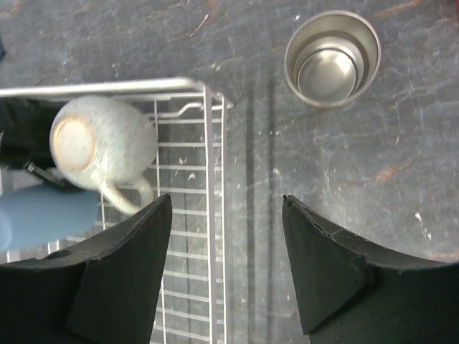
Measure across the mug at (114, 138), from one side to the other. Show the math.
True span ≈ 9.4 cm
Edges: (86, 189), (133, 107)
Span in the image = √((133 − 86)² + (189 − 107)²) = 95 px
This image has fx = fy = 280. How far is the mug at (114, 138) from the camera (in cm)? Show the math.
Distance = focal length × true span ÷ span in the image = 280 × 9.4 ÷ 95 = 27.7 cm
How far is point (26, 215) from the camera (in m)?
0.283
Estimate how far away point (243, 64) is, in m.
0.337
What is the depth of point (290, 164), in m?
0.334
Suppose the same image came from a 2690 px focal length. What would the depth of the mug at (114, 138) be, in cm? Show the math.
Distance = focal length × true span ÷ span in the image = 2690 × 9.4 ÷ 95 = 266.2 cm
